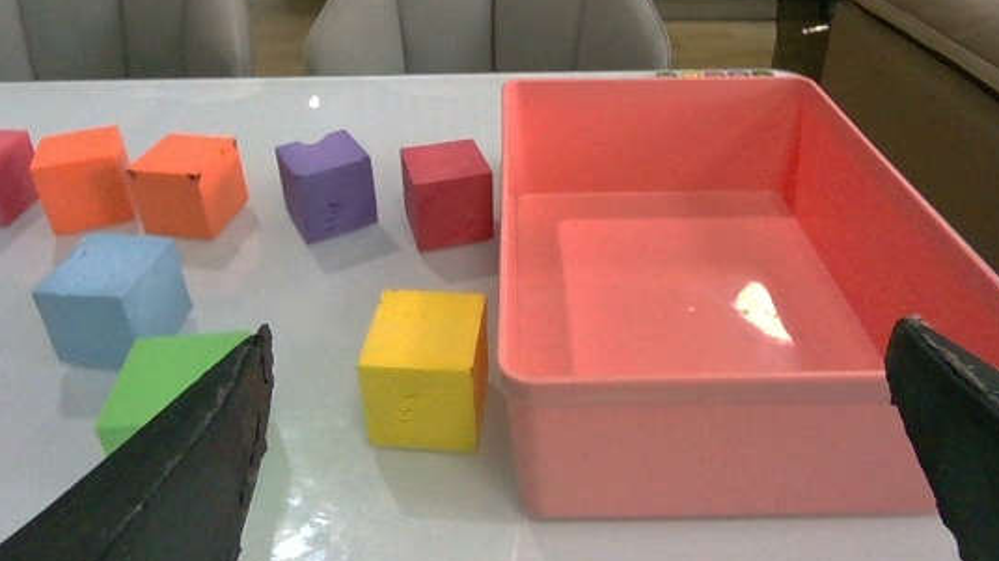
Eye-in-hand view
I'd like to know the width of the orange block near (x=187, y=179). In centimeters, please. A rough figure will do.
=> approximately 9 cm
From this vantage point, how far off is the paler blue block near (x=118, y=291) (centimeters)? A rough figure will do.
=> approximately 43 cm
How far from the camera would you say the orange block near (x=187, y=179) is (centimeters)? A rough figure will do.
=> approximately 56 cm
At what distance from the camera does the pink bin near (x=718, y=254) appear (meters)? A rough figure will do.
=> approximately 0.55 m
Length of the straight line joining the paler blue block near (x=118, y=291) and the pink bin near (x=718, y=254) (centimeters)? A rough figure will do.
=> approximately 41 cm
